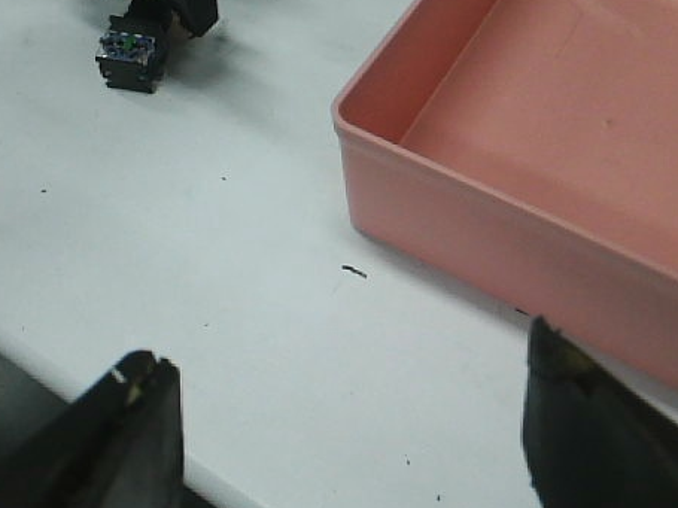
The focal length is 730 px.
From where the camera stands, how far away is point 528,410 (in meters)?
0.115

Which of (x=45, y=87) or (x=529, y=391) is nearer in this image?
(x=529, y=391)

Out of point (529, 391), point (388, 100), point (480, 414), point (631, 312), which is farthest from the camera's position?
point (388, 100)

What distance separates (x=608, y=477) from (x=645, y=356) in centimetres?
31.2

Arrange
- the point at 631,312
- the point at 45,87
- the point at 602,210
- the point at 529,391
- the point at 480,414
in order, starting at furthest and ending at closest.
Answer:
the point at 45,87 → the point at 602,210 → the point at 480,414 → the point at 631,312 → the point at 529,391

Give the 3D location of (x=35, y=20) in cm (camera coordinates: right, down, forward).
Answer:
(-21.6, -16.6, 51.2)

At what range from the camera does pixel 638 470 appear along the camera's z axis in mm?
79

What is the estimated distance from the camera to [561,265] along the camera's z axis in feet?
1.122

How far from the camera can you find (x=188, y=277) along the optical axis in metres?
0.413

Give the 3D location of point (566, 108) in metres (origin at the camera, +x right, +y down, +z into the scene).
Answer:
(0.149, -0.095, 0.475)

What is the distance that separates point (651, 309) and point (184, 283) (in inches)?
9.42

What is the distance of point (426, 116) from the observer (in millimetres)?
469

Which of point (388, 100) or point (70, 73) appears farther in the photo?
point (70, 73)

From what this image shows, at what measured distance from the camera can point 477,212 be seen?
1.115 ft

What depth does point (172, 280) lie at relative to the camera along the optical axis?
412 mm

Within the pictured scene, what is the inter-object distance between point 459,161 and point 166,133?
187mm

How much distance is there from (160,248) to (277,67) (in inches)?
6.13

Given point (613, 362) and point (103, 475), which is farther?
point (613, 362)

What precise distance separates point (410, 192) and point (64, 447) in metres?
0.285

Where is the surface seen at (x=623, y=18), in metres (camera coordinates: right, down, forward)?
(0.203, -0.168, 0.518)

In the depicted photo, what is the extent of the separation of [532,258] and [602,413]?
0.269m

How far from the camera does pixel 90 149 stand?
0.456 m

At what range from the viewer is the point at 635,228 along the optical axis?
0.431 m
